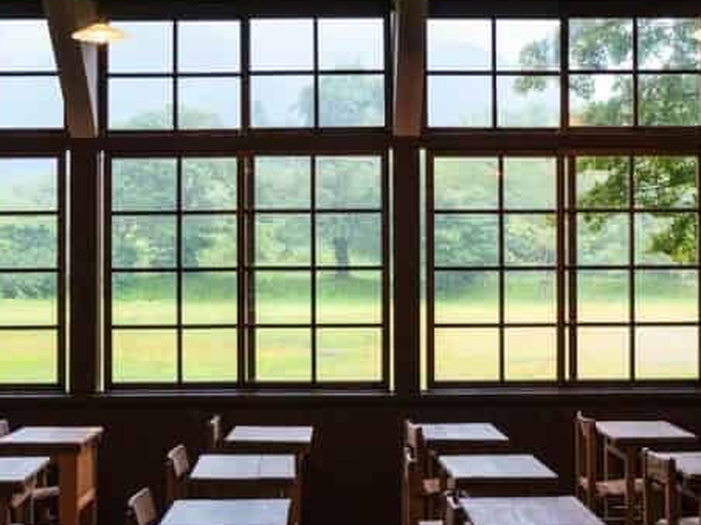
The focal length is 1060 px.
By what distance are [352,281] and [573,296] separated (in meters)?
1.75

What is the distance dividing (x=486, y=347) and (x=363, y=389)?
40.3 inches

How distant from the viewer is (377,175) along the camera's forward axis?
840cm

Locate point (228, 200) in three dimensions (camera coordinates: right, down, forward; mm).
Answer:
(-969, -497, 8428)

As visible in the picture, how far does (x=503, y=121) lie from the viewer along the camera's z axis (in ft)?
27.7

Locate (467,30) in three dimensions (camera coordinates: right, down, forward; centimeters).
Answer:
(94, -187, 846)

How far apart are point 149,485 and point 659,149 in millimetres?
4765

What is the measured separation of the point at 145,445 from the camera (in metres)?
8.13

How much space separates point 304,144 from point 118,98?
153cm

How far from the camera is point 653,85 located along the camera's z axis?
8495 millimetres

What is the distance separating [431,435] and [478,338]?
171 cm

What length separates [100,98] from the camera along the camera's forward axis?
8374 millimetres

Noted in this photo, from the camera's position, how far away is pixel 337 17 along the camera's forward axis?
8417 millimetres

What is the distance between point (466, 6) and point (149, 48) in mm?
2548

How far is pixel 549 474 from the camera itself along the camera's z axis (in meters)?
5.41

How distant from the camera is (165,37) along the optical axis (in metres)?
8.43

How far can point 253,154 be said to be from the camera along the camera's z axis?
27.5 feet

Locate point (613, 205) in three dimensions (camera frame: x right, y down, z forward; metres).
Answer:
(2.11, -0.46, 8.46)
